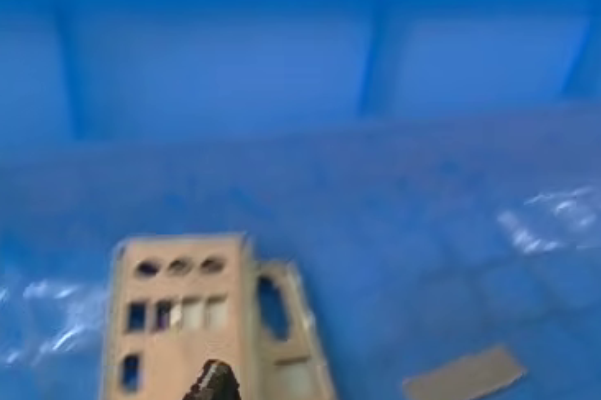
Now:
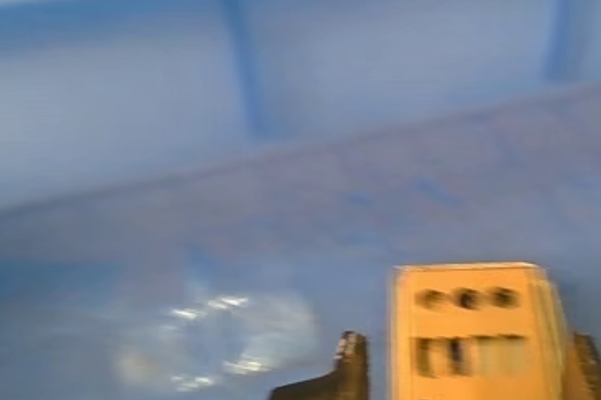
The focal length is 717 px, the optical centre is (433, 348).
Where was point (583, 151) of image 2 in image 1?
[385, 178]
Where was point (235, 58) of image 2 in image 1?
[59, 61]
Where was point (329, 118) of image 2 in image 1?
[151, 126]
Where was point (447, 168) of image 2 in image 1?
[261, 181]
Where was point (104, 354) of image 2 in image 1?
out of view
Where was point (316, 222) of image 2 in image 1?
[132, 220]
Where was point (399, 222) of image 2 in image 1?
[213, 226]
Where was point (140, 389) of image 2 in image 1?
out of view
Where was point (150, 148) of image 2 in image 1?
out of view
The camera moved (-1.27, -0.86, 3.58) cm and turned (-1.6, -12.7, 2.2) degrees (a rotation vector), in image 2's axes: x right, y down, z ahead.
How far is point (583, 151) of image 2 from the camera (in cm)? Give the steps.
In image 1: (385, 178)
Lens distortion: small
With the camera's turn undone = (385, 178) rotated by (1.6, 12.7, -2.2) degrees = (538, 154)
Disparity in x = 538 - 583 = -45 px
Pixels from centre = 538 - 433 = 105 px
Depth = (focal length · move right - pixels from centre · move ahead) / disparity = (717 · (-1.27) - 105 · 3.58) / (-45) = (-910.59 - 375.9) / (-45) = -1286.49 / (-45) = 28.6 cm
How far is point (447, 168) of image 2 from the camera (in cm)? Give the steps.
In image 1: (261, 181)
Lens distortion: small
With the camera's turn undone = (261, 181) rotated by (1.6, 12.7, -2.2) degrees = (416, 168)
Disparity in x = 416 - 447 = -31 px
Pixels from centre = 416 - 433 = -17 px
Depth = (focal length · move right - pixels from centre · move ahead) / disparity = (717 · (-1.27) - (-17) · 3.58) / (-31) = (-910.59 - (-60.86)) / (-31) = -849.73 / (-31) = 27.4 cm
